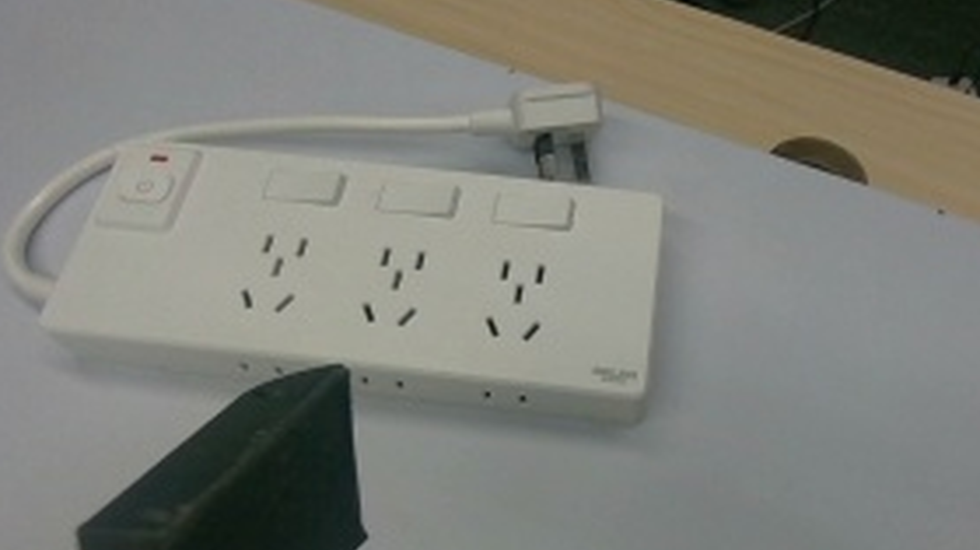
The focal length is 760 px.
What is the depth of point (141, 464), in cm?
26.5
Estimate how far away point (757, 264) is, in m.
0.304
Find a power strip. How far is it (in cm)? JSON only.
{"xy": [264, 264], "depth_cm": 27.2}
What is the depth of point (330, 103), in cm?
33.8
